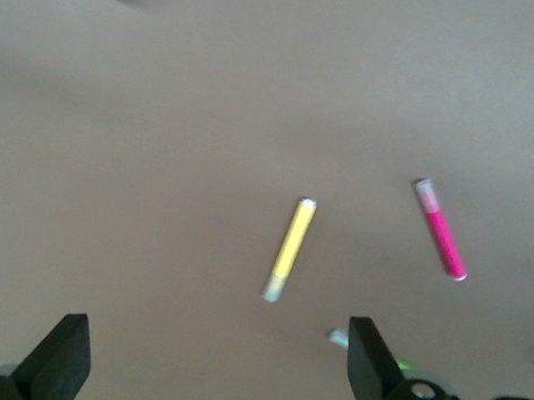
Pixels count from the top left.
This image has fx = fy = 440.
Q1. Sideways move to line up with the pink marker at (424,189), please. Answer in centimeters. Digits only. Positive means right.
A1. +20.2

Q2. Where does the pink marker lie vertically with respect to the gripper's line of approach, according to the wrist camera in centimeters? Digits only. Count down as positive.
A2. -2.1

Q3. At what distance from the camera does the pink marker appear in centimeters? Digits only.
A3. 47.7

